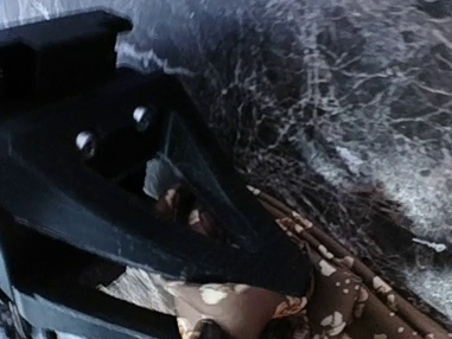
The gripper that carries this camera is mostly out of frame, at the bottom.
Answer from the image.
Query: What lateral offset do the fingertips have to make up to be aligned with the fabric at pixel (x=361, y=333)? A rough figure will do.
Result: Right: 3 cm
